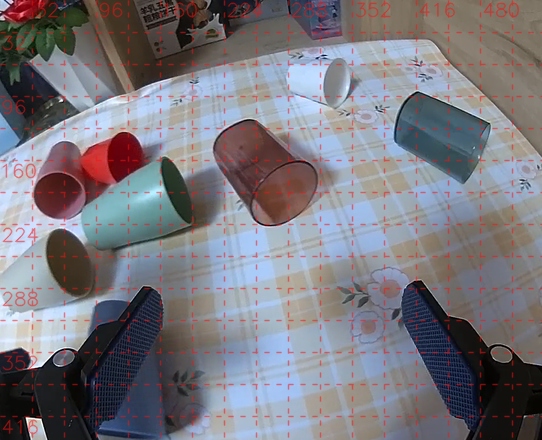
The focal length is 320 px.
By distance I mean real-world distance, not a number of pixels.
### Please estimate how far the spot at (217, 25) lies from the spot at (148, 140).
37.2cm

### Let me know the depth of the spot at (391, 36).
48.8cm

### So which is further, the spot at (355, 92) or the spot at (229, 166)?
The spot at (355, 92)

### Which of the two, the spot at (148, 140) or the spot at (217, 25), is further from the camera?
The spot at (217, 25)

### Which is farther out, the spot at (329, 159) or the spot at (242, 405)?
The spot at (329, 159)

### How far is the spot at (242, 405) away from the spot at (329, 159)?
26.2cm

